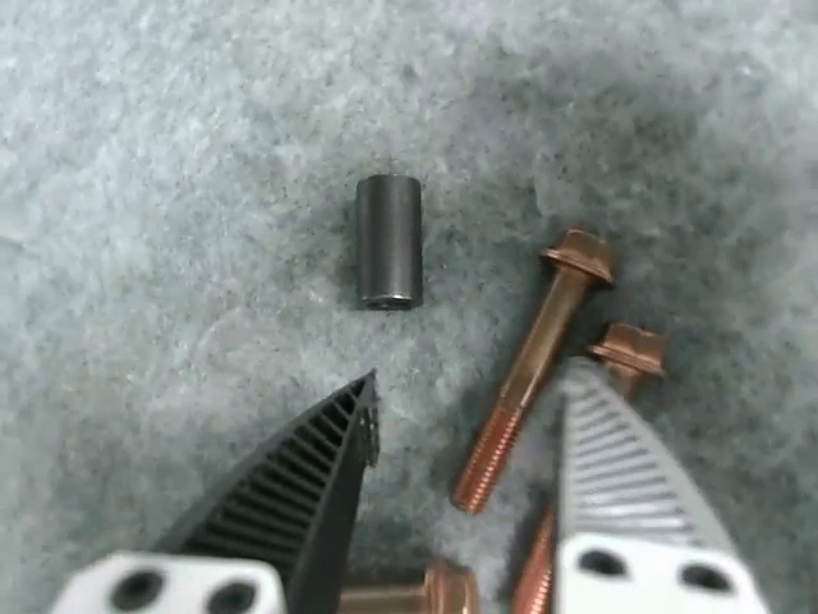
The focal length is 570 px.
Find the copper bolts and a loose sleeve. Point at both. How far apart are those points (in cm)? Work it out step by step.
Copper bolts: at (531, 366), depth ≈ 13.8 cm
Loose sleeve: at (390, 242), depth ≈ 14.6 cm
Difference in the image plane ≈ 4.6 cm
Depth difference = 14.6 − 13.8 = 0.8 cm
Total distance = √(difference in the image plane² + depth difference²) = √(4.6² + 0.8²) = 4.7 cm
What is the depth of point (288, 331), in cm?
16.1
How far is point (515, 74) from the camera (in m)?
0.161
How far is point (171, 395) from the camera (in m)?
0.164
